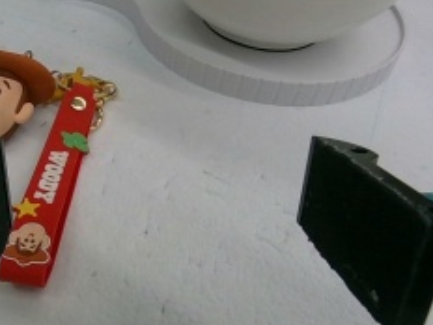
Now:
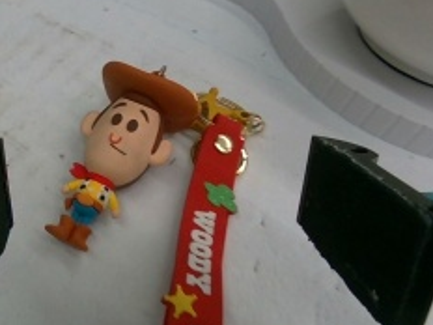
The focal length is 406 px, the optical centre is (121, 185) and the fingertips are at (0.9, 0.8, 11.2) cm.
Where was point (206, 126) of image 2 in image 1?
[67, 92]
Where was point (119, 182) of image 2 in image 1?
out of view
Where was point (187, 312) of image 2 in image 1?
[30, 214]
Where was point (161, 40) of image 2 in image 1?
[45, 40]
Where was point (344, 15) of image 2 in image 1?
[184, 5]
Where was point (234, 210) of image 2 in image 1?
[86, 150]
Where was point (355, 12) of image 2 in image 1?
out of view
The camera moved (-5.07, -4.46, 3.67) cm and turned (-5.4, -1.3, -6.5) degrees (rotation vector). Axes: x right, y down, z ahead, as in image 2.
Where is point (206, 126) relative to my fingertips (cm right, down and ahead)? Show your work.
Match in image 1: (67, 92)
Lens distortion: small
Without the rotation = (67, 92) rotated by (5.4, 1.3, 6.5) degrees = (88, 46)
Disparity in x = 88 − 206 = -118 px
Pixels from centre = 88 − 121 = -33 px
Depth = (focal length × move right − pixels from centre × move ahead) / disparity = (406 × (-5.07) − (-33) × 3.67) / (-118) = (-2058.42 − (-121.11)) / (-118) = -1937.31 / (-118) = 16.4 cm
Right of the camera = (x − centre x) × depth / focal length = (206 − 121) × 16.4 / 406 = 3.4 cm
Down from the camera = (y − centre y) × depth / focal length = (126 − 185) × 16.4 / 406 = -2.4 cm
From the fingertips = (right, down, depth) − fingertips = (3.4, -2.4, 16.4) − (0.9, 0.8, 11.2) = (2.5, -3.2, 5.2) cm
Would the fingertips close on that exact spot? no
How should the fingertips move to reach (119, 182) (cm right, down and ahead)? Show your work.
Match in image 1: out of view, so can't triangulate
Depth ≈ 14.6 cm
Right of the camera = (x − centre x) × depth / focal length = (119 − 121) × 14.6 / 406 = -0.1 cm
Down from the camera = (y − centre y) × depth / focal length = (182 − 185) × 14.6 / 406 = -0.1 cm
From the fingertips = (right, down, depth) − fingertips = (-0.1, -0.1, 14.6) − (0.9, 0.8, 11.2) = (-1.0, -0.9, 3.4) cm
Would the fingertips close on that exact spot? no
